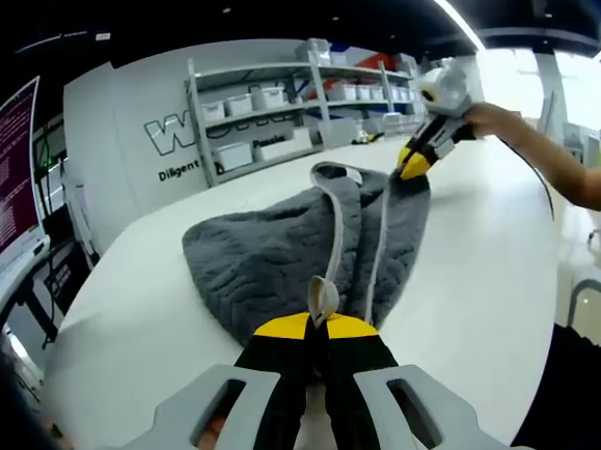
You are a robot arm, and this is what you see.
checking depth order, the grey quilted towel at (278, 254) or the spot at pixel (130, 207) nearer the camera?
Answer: grey quilted towel at (278, 254)
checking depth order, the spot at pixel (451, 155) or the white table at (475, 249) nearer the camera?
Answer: white table at (475, 249)
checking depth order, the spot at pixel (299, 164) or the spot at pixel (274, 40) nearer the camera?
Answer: spot at pixel (299, 164)
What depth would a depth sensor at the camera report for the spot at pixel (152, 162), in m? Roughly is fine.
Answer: 2.1
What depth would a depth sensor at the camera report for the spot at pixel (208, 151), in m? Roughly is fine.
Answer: 1.9
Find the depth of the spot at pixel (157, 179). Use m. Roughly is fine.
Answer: 2.2
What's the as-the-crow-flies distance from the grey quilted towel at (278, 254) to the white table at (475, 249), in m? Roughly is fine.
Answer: 0.2
